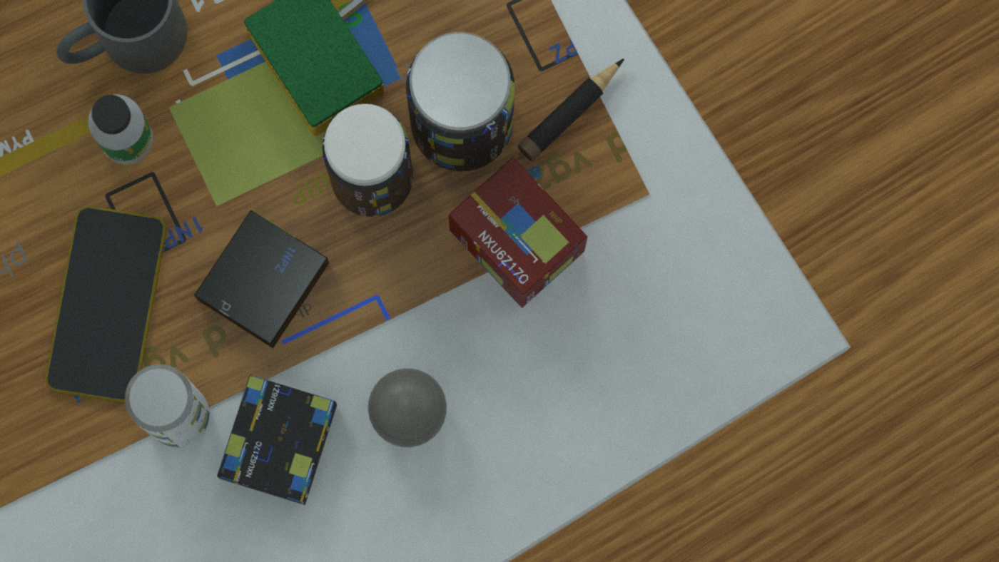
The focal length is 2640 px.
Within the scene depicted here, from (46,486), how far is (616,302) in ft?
1.627

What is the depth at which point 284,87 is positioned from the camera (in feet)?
7.238

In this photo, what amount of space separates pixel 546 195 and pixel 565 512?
26.3cm

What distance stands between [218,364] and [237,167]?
167 mm

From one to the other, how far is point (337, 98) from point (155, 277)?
8.38 inches

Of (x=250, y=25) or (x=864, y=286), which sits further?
(x=864, y=286)

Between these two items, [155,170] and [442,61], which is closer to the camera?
[442,61]

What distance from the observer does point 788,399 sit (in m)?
2.997

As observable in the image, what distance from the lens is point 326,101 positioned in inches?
86.10

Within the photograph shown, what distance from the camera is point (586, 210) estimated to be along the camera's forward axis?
7.265 feet

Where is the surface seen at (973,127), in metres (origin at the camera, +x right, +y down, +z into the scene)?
(0.547, -0.177, 3.048)

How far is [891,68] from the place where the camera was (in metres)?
3.059

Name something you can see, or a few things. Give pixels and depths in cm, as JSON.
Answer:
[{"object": "box", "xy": [517, 232], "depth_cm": 213.6}, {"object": "bottle", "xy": [120, 129], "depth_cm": 212.7}]

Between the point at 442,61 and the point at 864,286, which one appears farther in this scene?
the point at 864,286

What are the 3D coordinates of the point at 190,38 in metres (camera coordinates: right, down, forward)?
(-0.261, -0.206, 2.236)

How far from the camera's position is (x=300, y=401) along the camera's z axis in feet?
7.085

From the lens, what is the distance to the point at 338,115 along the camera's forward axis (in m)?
2.084

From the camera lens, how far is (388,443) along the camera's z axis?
2.185 meters
